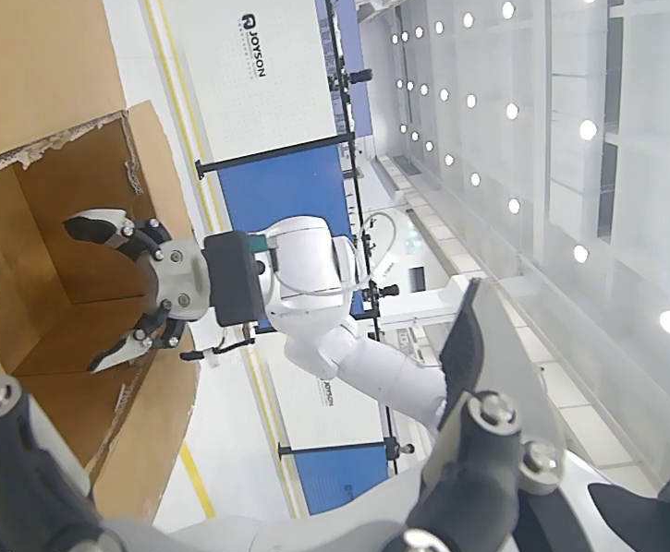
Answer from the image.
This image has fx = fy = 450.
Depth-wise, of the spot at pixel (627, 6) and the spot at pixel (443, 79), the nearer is the spot at pixel (627, 6).
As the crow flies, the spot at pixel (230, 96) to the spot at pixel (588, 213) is 5.05 meters.
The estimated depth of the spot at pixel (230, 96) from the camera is 2.93 meters.
